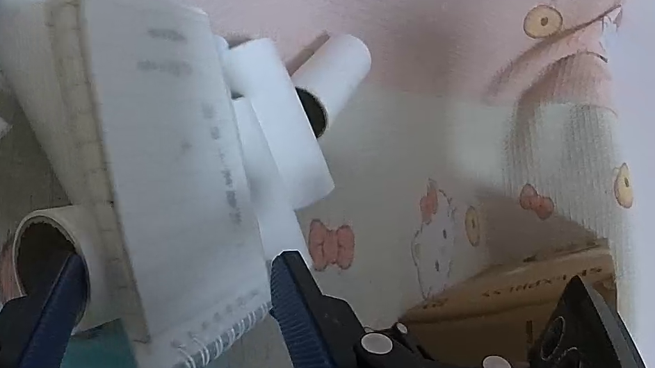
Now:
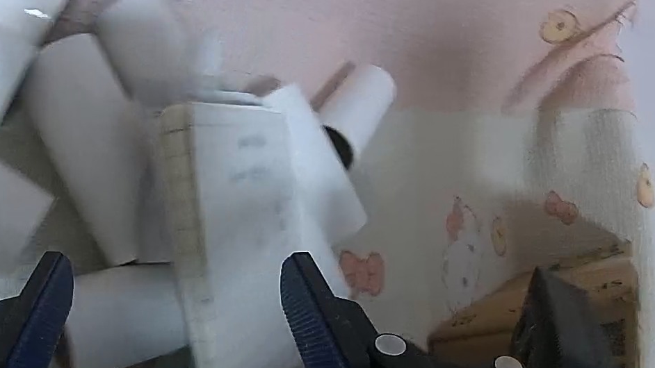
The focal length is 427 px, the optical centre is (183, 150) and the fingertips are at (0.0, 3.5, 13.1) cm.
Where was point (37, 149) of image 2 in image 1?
[0, 79]
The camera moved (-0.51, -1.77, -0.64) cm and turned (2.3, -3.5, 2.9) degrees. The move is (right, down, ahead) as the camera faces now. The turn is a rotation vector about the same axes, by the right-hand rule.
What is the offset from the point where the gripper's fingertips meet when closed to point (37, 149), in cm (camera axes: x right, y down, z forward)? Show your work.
Match in image 1: (0, 79)
Lens distortion: too large to triangulate
Estimated depth ~ 18.9 cm
Right of the camera ~ -6.8 cm
Down from the camera ~ 0.0 cm
From the fingertips = (right, down, depth) - fingertips = (-6.8, 0.0, 18.9) - (0.0, 3.5, 13.1) = (-6.8, -3.5, 5.8) cm
If I closed now, would that point be between the fingertips? no
